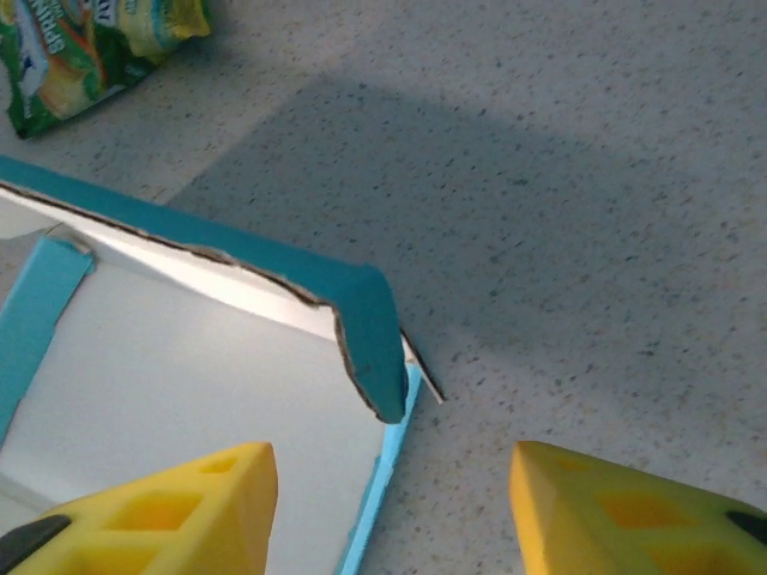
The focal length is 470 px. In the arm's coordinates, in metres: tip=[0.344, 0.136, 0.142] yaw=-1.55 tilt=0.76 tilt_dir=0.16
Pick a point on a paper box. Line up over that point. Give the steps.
Paper box: at (169, 338)
Spot straight below the gripper: (429, 448)
Offset right in the picture: about -0.137 m
Offset up in the picture: about 0.056 m
Picture right, in the arm's axes = (cos(yaw), sin(yaw)) = (cos(-1.55), sin(-1.55)) = (0.021, -1.000)
Picture up, in the arm's axes = (-sin(yaw), cos(yaw)) = (1.000, 0.021)
Move = offset right * picture right + offset up * picture up = -0.137 * (0.021, -1.000) + 0.056 * (1.000, 0.021) = (0.053, 0.138) m
Goal = tip + move = (0.344, 0.136) + (0.053, 0.138) = (0.397, 0.274) m
Length of the move = sqrt(0.053^2 + 0.138^2) = 0.148 m
Lined up before moving (within 0.02 m)? 0.148 >= 0.02, so no
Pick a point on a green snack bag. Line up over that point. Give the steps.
Green snack bag: at (70, 53)
Spot straight below the gripper: (429, 448)
Offset right in the picture: about -0.206 m
Offset up in the picture: about 0.226 m
Picture right, in the arm's axes = (cos(yaw), sin(yaw)) = (cos(-1.55), sin(-1.55)) = (0.021, -1.000)
Picture up, in the arm's axes = (-sin(yaw), cos(yaw)) = (1.000, 0.021)
Move = offset right * picture right + offset up * picture up = -0.206 * (0.021, -1.000) + 0.226 * (1.000, 0.021) = (0.222, 0.211) m
Goal = tip + move = (0.344, 0.136) + (0.222, 0.211) = (0.566, 0.347) m
Length of the move = sqrt(0.222^2 + 0.211^2) = 0.306 m
Lined up before moving (within 0.02 m)? 0.306 >= 0.02, so no
